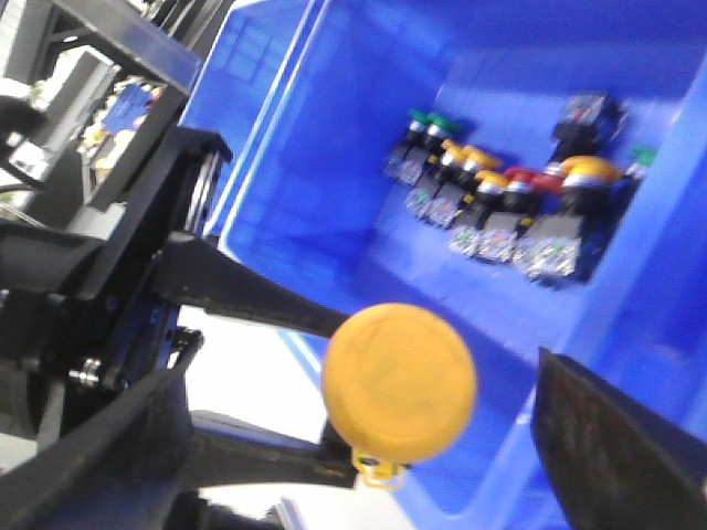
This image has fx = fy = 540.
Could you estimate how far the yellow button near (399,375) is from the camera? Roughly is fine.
Roughly 5 in

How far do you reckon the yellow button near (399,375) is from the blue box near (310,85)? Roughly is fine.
Roughly 19 in

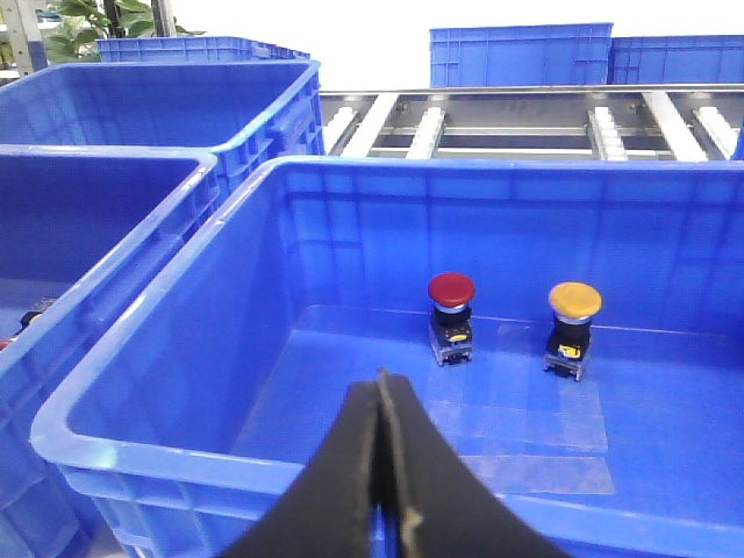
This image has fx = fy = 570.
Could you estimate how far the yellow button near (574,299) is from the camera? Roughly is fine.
Roughly 17 in

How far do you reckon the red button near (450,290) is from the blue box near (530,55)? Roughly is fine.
Roughly 44 in

